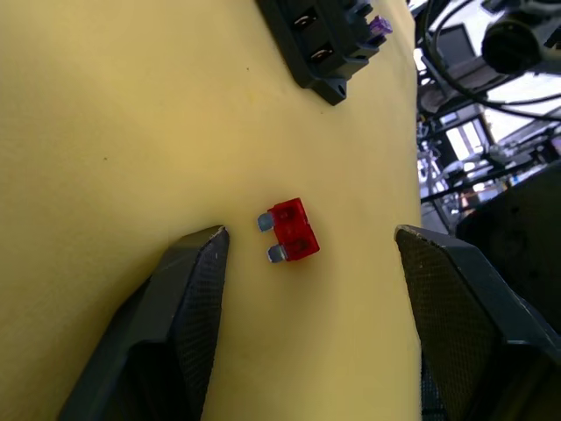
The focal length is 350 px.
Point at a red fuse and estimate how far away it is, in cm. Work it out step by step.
Position in the image: (287, 218)
Edge pixels: (278, 205), (296, 260)
Span in pixels = √((296 − 278)² + (260 − 205)²) = 58 px
Physical span ≈ 1.7 cm
Depth = focal length × physical span ÷ span in pixels = 350 × 1.7 ÷ 58 = 10.3 cm
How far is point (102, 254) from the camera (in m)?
0.071
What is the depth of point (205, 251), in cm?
7.0
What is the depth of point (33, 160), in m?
0.066
